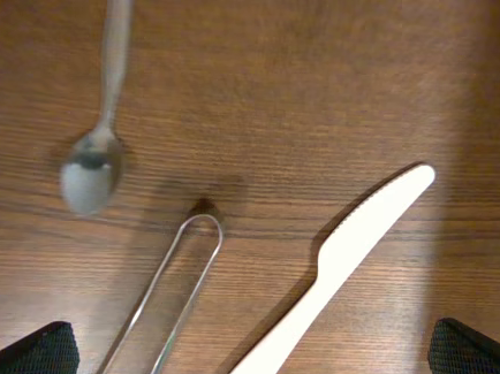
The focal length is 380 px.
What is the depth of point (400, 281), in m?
0.212
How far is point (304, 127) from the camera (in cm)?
18.8
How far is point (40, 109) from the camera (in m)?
0.182
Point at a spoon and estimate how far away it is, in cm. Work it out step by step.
Position in the image: (91, 168)
Edge pixels: (80, 213), (128, 39)
Size in the image = sqrt((128 - 80)**2 + (213 - 39)**2) = 180 px
Actual size ~ 8.9 cm
Depth = focal length * actual size / size in the image = 380 * 8.9 / 180 = 18.8 cm
